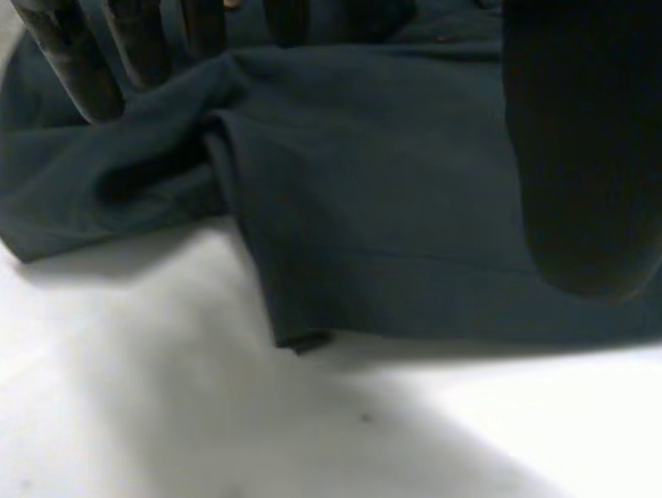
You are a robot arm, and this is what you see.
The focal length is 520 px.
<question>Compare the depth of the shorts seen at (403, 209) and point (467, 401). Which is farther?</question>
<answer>The shorts seen at (403, 209)</answer>
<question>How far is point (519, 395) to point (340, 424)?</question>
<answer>~6.2 centimeters</answer>
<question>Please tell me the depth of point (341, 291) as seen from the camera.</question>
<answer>~20.1 centimeters</answer>
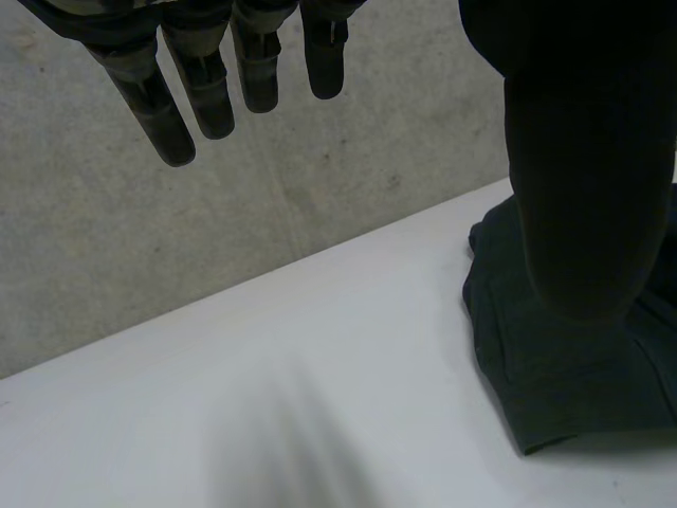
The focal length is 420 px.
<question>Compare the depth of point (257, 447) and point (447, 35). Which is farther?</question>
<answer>Point (447, 35)</answer>
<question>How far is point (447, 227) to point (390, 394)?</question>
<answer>~39.9 centimeters</answer>
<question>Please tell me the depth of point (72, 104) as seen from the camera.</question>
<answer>~55.6 centimeters</answer>
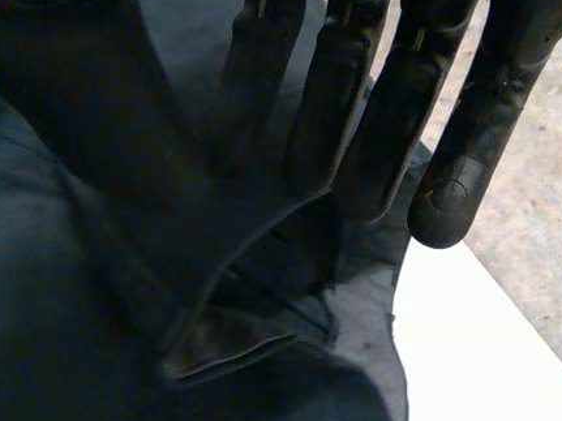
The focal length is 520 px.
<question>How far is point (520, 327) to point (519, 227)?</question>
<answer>~11.0 centimeters</answer>
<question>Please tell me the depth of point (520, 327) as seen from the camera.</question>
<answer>~52.4 centimeters</answer>
